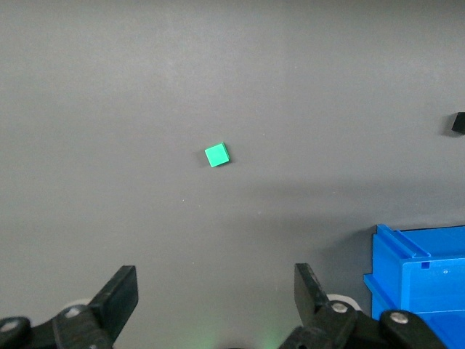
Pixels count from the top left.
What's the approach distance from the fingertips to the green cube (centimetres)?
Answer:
37.6
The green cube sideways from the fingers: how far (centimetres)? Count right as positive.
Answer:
-2.4
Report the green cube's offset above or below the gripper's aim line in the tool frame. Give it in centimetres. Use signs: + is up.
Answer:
+7.6
